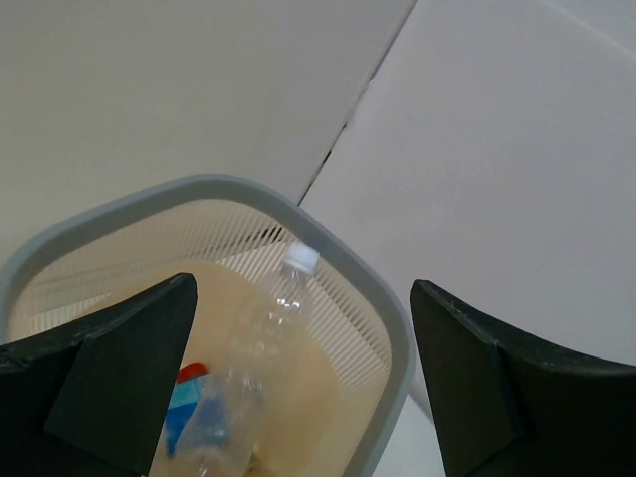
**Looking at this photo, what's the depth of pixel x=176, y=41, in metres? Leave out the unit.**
0.380

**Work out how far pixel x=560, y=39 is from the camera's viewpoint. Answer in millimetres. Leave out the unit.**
442

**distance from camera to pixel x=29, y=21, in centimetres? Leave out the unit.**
29.6

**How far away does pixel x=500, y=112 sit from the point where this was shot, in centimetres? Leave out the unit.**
50.0

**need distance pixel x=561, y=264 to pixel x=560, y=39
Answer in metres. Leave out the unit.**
0.262

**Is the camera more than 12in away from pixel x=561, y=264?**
Yes.

